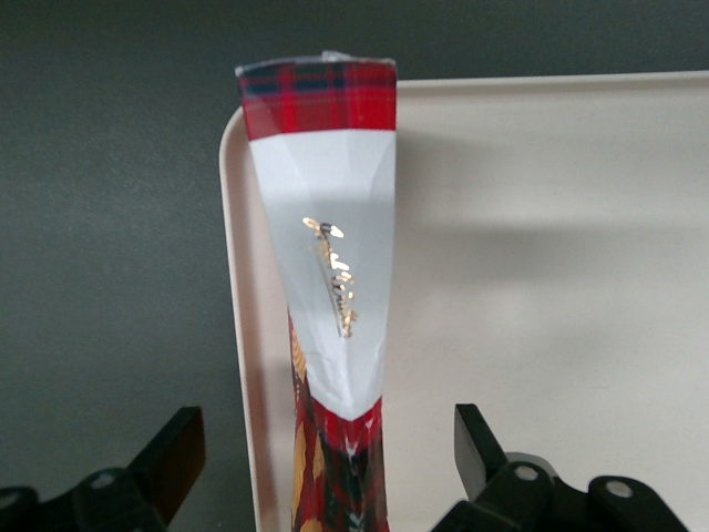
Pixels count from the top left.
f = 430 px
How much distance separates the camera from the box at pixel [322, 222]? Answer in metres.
Approx. 0.097 m

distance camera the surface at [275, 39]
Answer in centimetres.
Approx. 19.9 cm

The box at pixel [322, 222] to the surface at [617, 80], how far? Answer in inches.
Approx. 7.5 in

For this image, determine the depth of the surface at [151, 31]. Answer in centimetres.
Approx. 19.6 cm

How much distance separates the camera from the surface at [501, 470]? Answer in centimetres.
Approx. 10.8 cm

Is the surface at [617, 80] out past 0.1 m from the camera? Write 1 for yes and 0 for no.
1

